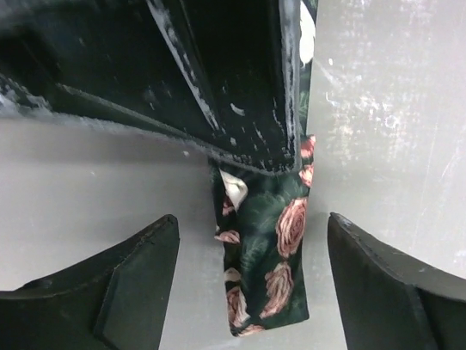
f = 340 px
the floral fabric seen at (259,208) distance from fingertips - 3.2 centimetres
